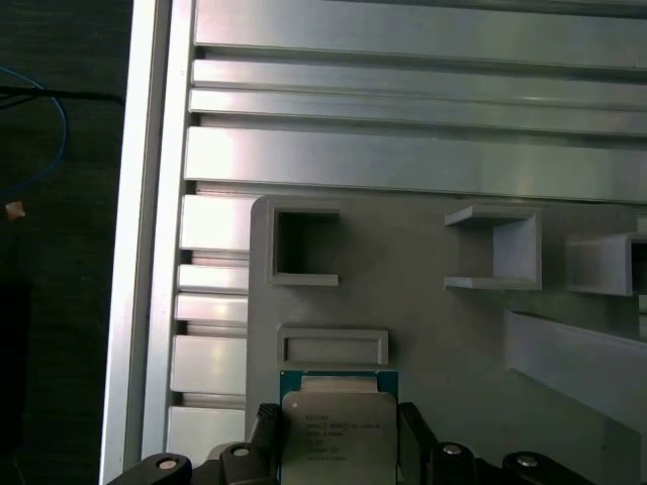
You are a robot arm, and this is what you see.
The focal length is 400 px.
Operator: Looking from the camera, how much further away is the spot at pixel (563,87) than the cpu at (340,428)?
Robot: 0.095 meters.
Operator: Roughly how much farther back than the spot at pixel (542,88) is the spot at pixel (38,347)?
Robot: 0.833 meters.
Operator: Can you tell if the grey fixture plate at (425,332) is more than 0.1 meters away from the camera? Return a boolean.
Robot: true
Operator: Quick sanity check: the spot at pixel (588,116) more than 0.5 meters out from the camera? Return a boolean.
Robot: false
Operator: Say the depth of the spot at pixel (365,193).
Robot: Around 0.230 meters.
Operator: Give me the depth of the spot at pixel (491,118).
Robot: The depth is 0.231 meters.
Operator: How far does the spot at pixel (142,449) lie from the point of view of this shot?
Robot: Close to 0.225 meters.
